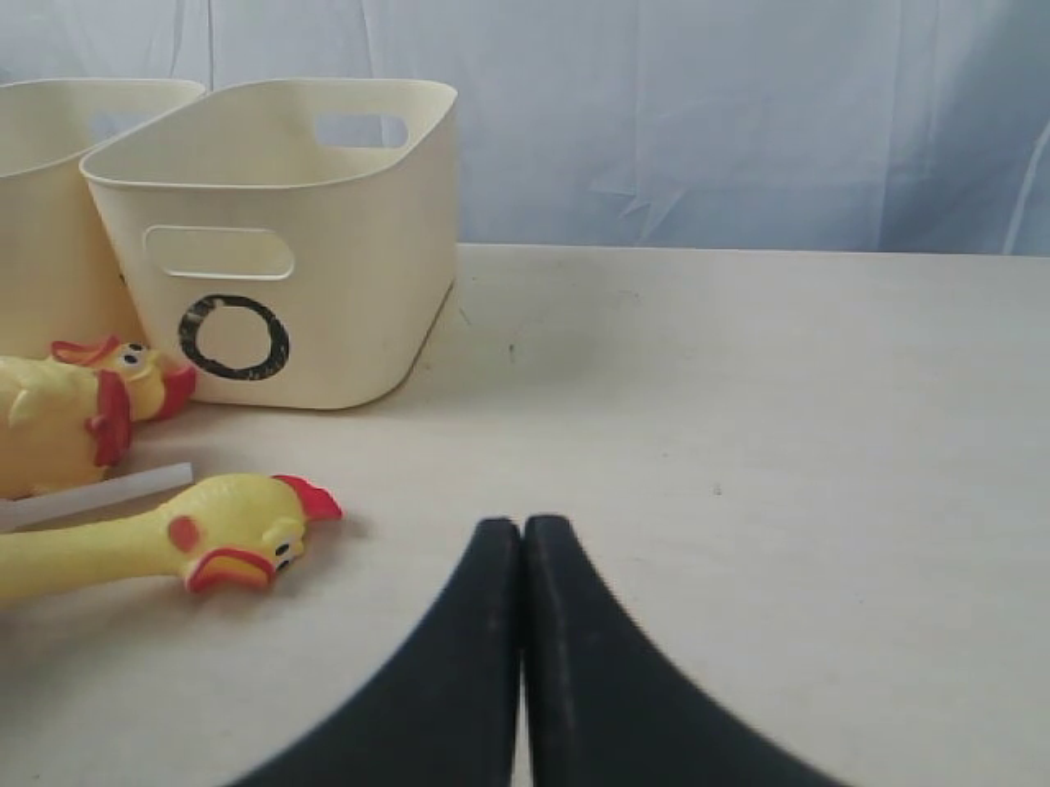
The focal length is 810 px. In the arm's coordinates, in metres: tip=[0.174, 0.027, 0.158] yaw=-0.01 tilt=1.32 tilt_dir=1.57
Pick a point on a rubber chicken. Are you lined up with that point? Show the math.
Rubber chicken: pixel (232, 528)
Going straight down, the gripper lands: below the picture
Gap right in the picture: about -0.124 m
Gap up in the picture: about 0.166 m
Picture right, in the arm's axes = (cos(yaw), sin(yaw)) = (cos(-0.01), sin(-0.01)) = (1.000, -0.010)
Picture up, in the arm's axes = (-sin(yaw), cos(yaw)) = (0.010, 1.000)
Move = gap right * picture right + gap up * picture up = -0.124 * (1.000, -0.010) + 0.166 * (0.010, 1.000) = (-0.122, 0.167) m
Target = tip + move = (0.174, 0.027) + (-0.122, 0.167) = (0.052, 0.194) m
Length of the move = sqrt((-0.122)^2 + 0.167^2) = 0.207 m
Lined up (within 0.02 m)? 0.207 >= 0.02, so no
